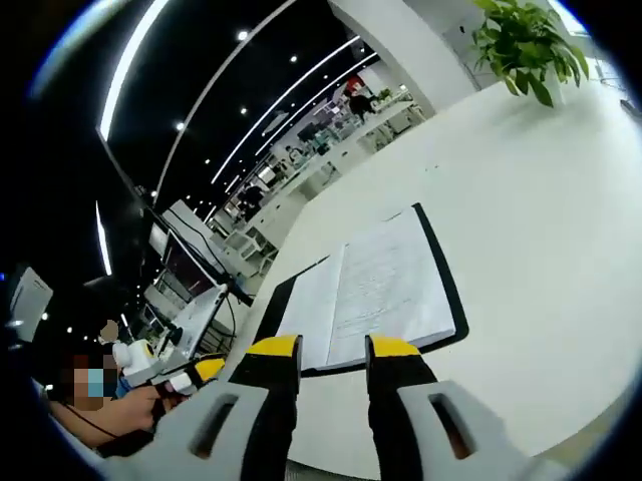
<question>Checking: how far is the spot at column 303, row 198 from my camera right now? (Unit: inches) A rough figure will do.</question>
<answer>~119 in.</answer>
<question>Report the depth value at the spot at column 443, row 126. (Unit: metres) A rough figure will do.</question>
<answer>~0.65 m.</answer>
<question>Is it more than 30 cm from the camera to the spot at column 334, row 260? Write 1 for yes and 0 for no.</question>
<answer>1</answer>
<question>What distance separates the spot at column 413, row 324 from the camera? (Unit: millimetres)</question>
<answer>~229 mm.</answer>
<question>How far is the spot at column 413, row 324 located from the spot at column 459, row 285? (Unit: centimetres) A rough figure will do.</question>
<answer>~8 cm.</answer>
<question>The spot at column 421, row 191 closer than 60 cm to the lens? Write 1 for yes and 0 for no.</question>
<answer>1</answer>
